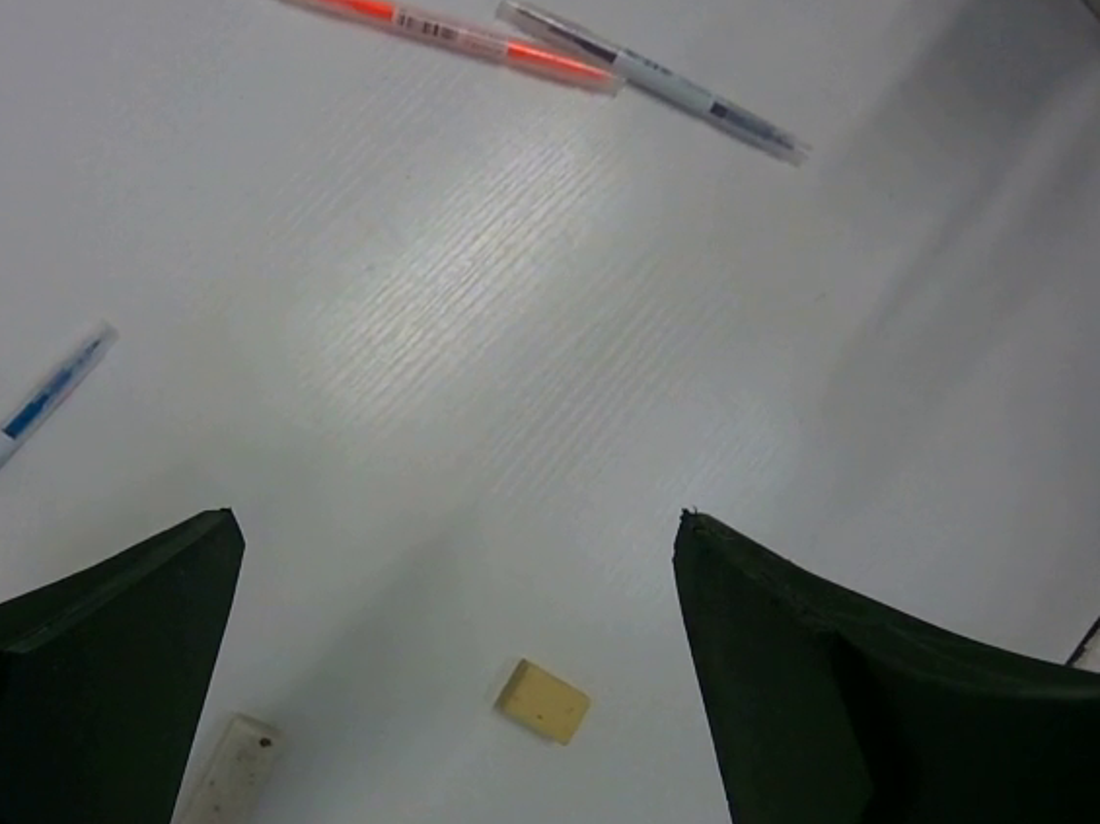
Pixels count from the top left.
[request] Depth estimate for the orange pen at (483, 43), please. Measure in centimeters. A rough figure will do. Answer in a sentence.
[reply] Seen from the camera, the orange pen at (483, 43) lies at a depth of 31 centimeters.
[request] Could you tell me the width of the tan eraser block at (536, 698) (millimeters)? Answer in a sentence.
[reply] The real width of the tan eraser block at (536, 698) is roughly 23 millimeters.
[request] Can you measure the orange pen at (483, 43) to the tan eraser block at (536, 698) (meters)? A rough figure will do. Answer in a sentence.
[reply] Measured in 3D, the distance from the orange pen at (483, 43) to the tan eraser block at (536, 698) is 0.27 meters.
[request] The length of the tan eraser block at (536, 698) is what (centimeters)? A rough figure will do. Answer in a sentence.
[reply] From one end to the other, the tan eraser block at (536, 698) is roughly 3 centimeters.
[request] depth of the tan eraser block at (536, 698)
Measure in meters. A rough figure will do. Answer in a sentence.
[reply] In camera coordinates, the tan eraser block at (536, 698) has a depth of 0.32 meters.
